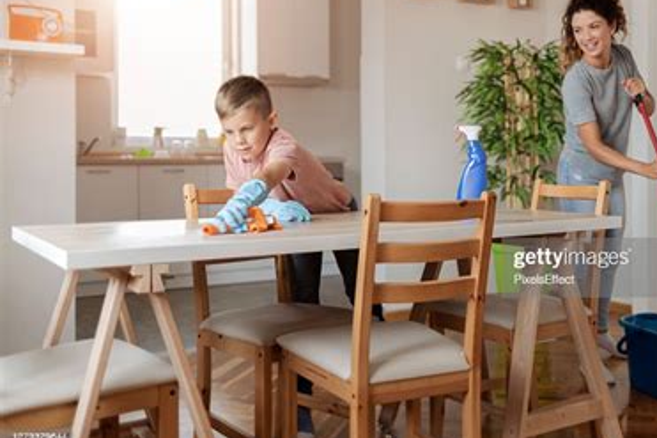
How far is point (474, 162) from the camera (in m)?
2.248
